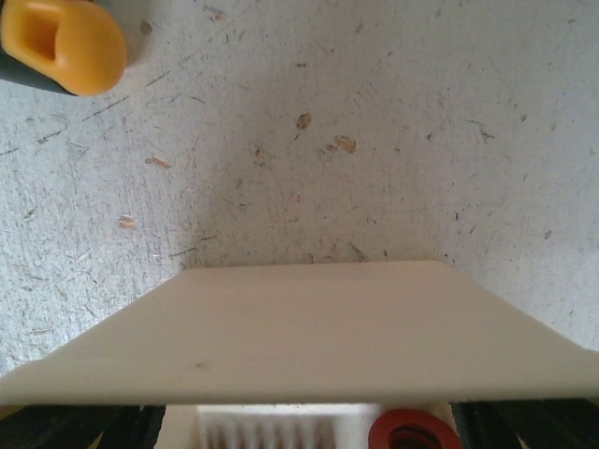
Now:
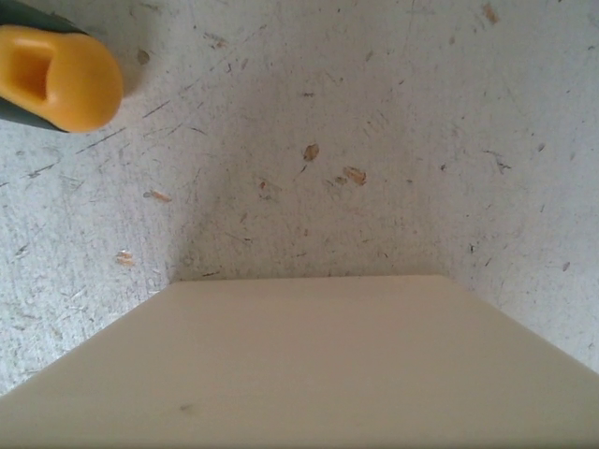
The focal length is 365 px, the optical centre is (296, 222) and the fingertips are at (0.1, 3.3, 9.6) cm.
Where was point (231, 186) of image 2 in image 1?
[228, 153]
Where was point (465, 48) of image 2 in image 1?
[451, 21]
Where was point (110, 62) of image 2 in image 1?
[115, 29]
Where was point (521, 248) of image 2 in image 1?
[505, 216]
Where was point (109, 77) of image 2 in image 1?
[113, 43]
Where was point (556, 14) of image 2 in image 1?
out of view
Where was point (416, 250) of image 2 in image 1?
[403, 217]
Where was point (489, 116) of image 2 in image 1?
[473, 87]
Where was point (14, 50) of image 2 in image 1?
[25, 12]
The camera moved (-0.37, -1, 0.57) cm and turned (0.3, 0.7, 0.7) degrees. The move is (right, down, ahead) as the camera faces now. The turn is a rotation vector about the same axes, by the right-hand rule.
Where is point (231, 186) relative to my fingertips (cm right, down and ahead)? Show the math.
Same point in image 1: (228, 153)
Lens distortion: small
Without the rotation = (228, 153) rotated by (-0.3, -0.7, -0.7) degrees = (223, 156)
Shift in y = 156 - 186 = -30 px
Pixels from centre = 156 - 222 = -66 px
Depth = (focal length × move down - pixels from centre × move ahead) / shift = (365 × (-1) - (-66) × 0.57) / (-30) = (-365 - (-37.62)) / (-30) = -327.38 / (-30) = 10.9 cm
Right of the camera = (x - centre x) × depth / focal length = (231 - 296) × 10.9 / 365 = -1.9 cm
Down from the camera = (y - centre y) × depth / focal length = (186 - 222) × 10.9 / 365 = -1.1 cm
Offset = (right, down, depth) - fingertips = (-1.9, -1.1, 10.9) - (0.1, 3.3, 9.6) = (-2.0, -4.4, 1.3) cm
Would the fingertips close on that exact spot? no
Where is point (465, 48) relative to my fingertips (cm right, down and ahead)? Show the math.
Same point in image 1: (451, 21)
Lens distortion: small
Without the rotation = (451, 21) rotated by (-0.3, -0.7, -0.7) degrees = (443, 23)
Shift in y = 23 - 48 = -25 px
Pixels from centre = 23 - 222 = -199 px
Depth = (focal length × move down - pixels from centre × move ahead) / shift = (365 × (-1) - (-199) × 0.57) / (-25) = (-365 - (-113.43)) / (-25) = -251.57 / (-25) = 10.1 cm
Right of the camera = (x - centre x) × depth / focal length = (465 - 296) × 10.1 / 365 = 4.7 cm
Down from the camera = (y - centre y) × depth / focal length = (48 - 222) × 10.1 / 365 = -4.8 cm
Offset = (right, down, depth) - fingertips = (4.7, -4.8, 10.1) - (0.1, 3.3, 9.6) = (4.6, -8.1, 0.5) cm
Would the fingertips close on that exact spot? no
